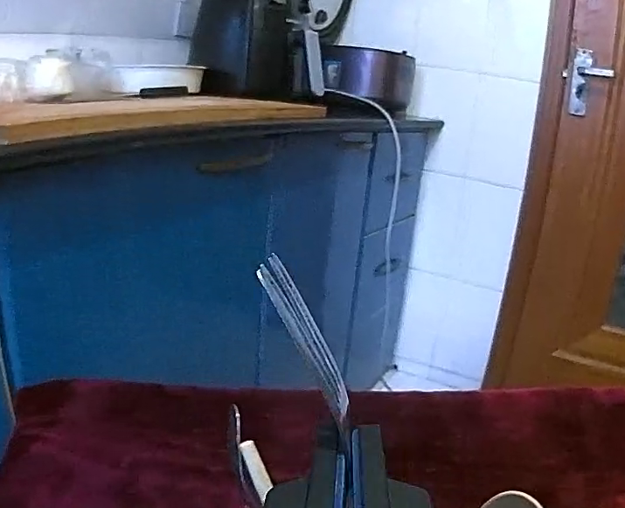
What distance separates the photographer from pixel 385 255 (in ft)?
4.50

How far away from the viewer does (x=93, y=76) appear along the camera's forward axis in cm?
81.4

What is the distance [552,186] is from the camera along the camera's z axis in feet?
4.28

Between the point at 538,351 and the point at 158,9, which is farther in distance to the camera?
the point at 538,351

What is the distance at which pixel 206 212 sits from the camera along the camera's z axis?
707 millimetres

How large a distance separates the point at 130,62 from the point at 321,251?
60.9cm

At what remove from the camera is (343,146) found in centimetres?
101.2

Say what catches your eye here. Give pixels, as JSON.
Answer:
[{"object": "clear fork", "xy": [302, 330]}]

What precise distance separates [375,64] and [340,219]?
0.44 m

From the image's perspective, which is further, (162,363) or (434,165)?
(434,165)

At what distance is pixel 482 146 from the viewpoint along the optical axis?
1399 mm

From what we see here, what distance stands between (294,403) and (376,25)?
51.63 inches

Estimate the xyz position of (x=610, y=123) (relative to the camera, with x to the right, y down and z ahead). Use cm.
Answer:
(74.5, -34.5, 119.3)

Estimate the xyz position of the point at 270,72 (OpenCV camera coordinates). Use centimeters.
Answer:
(-8.8, -36.8, 105.0)

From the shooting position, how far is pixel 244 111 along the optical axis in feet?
2.30

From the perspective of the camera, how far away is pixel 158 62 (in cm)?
118.9

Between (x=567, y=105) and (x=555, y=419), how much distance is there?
3.504 feet
